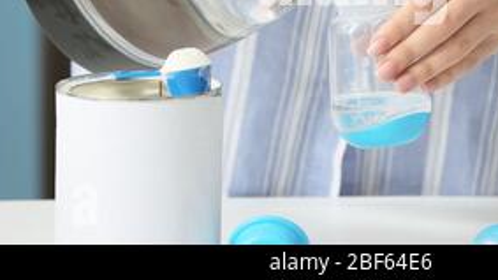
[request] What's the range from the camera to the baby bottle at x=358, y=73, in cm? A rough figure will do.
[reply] The baby bottle at x=358, y=73 sits about 145 centimeters away.
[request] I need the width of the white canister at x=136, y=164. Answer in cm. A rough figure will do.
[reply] roughly 12 centimeters
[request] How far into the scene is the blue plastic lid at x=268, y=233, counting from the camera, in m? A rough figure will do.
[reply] 1.29 meters or so.
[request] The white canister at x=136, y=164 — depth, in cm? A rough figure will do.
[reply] 123 centimeters.
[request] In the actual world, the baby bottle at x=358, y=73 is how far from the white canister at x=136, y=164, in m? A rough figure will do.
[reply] 0.26 meters or so.
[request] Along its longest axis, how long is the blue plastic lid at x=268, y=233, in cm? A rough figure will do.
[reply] I make the blue plastic lid at x=268, y=233 about 5 centimeters.
